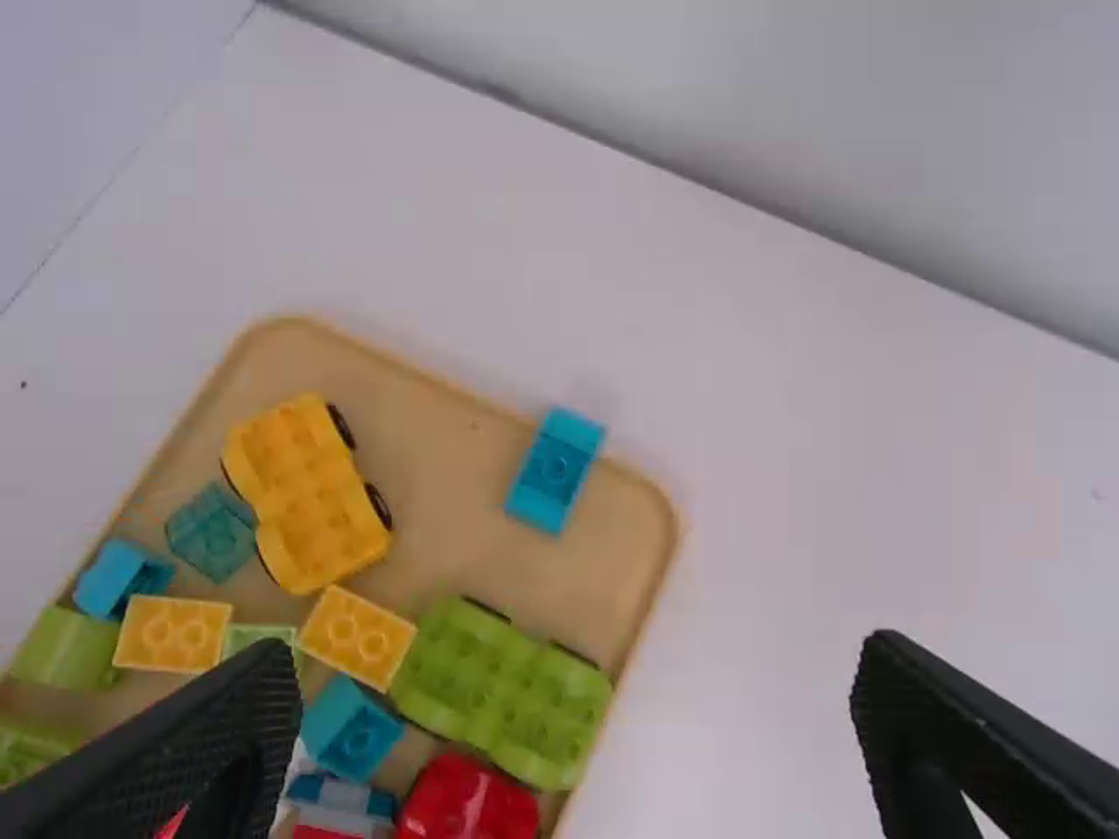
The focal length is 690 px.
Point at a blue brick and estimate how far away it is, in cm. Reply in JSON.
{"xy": [347, 733], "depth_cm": 30.6}
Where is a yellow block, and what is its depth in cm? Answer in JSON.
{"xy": [347, 633], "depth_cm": 31.9}
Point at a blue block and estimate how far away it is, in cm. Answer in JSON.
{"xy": [542, 499], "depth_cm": 34.2}
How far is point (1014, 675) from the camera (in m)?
0.349
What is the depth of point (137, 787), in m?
0.061
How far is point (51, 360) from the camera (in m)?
0.385
